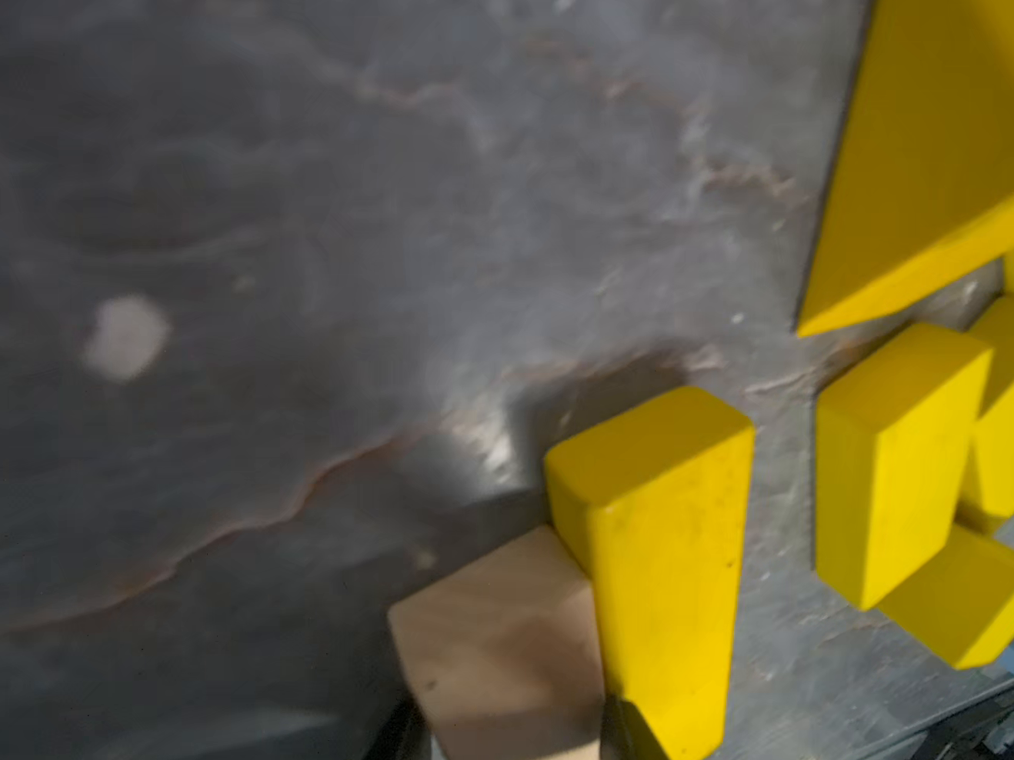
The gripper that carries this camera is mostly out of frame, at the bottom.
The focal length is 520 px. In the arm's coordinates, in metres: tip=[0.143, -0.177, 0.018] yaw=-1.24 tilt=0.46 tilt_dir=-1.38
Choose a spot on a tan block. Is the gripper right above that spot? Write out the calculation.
Tan block: pixel (499, 678)
Spot straight below the gripper: (508, 731)
Error right in the image ~ -0.004 m
Error up in the image ~ 0.023 m
Image right, in the arm's axes = (cos(yaw), sin(yaw)) = (cos(-1.24), sin(-1.24)) = (0.325, -0.946)
Image up, in the arm's axes = (-sin(yaw), cos(yaw)) = (0.946, 0.325)
Move = error right * image right + error up * image up = -0.004 * (0.325, -0.946) + 0.023 * (0.946, 0.325) = (0.020, 0.011) m
New position = tip + move = (0.143, -0.177) + (0.020, 0.011) = (0.163, -0.166) m
Length of the move = sqrt(0.020**2 + 0.011**2) = 0.023 m
Lined up (within 0.02 m)? 0.023 >= 0.02, so no
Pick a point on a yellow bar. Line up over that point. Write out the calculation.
Yellow bar: pixel (657, 566)
Spot straight below the gripper: (508, 731)
Error right in the image ~ 0.022 m
Error up in the image ~ 0.036 m
Image right, in the arm's axes = (cos(yaw), sin(yaw)) = (cos(-1.24), sin(-1.24)) = (0.325, -0.946)
Image up, in the arm's axes = (-sin(yaw), cos(yaw)) = (0.946, 0.325)
Move = error right * image right + error up * image up = 0.022 * (0.325, -0.946) + 0.036 * (0.946, 0.325) = (0.041, -0.009) m
New position = tip + move = (0.143, -0.177) + (0.041, -0.009) = (0.184, -0.186) m
Length of the move = sqrt(0.041**2 + (-0.009)**2) = 0.042 m
Already lined up (within 0.02 m)? 0.042 >= 0.02, so no
